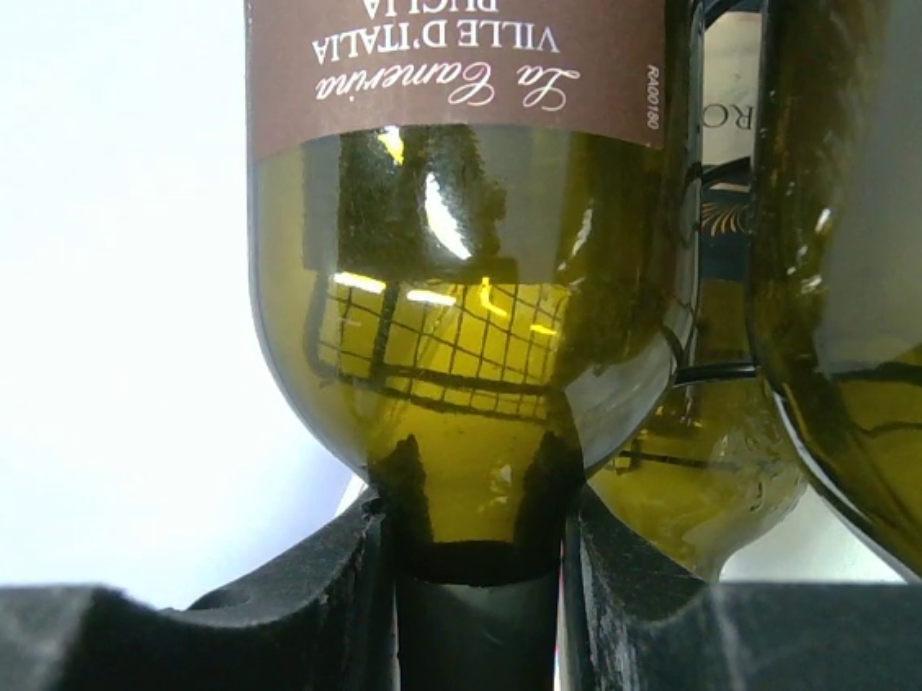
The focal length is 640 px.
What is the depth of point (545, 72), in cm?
8.6
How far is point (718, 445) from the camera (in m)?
0.166
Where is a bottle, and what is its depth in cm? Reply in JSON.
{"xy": [473, 244], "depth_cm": 8.8}
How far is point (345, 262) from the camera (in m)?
0.091
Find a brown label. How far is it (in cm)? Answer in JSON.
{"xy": [339, 66], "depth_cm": 8.7}
